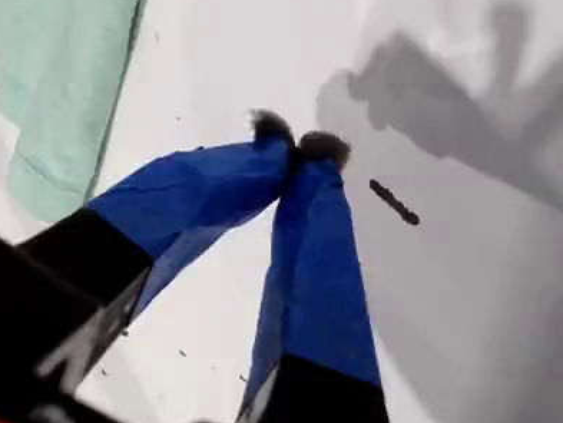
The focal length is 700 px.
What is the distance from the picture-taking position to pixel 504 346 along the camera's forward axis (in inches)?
7.32

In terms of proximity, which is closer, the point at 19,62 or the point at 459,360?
the point at 459,360

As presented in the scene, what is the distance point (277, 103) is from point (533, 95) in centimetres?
9.0

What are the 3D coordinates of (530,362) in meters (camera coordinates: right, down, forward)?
(0.064, 0.039, 0.181)

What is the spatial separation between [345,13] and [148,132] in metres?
0.12

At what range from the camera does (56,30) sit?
0.32 metres

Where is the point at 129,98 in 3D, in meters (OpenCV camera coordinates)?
(-0.064, -0.048, 0.299)

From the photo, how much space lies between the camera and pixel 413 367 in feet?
0.70

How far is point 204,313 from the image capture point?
293 mm

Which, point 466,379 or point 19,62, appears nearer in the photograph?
point 466,379

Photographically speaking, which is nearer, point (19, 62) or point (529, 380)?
point (529, 380)

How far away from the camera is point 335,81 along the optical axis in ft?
0.68

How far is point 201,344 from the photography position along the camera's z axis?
0.30 m

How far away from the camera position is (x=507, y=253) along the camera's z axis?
0.18 meters

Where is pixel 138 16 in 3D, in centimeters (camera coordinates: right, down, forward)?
(-5.6, -7.7, 27.8)

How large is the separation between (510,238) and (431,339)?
0.04 m

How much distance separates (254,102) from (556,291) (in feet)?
0.38

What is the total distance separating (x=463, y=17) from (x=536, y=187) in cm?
4.5

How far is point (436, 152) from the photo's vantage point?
7.39 inches

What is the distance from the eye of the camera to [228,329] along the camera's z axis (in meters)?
0.28

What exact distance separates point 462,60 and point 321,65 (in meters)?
0.05
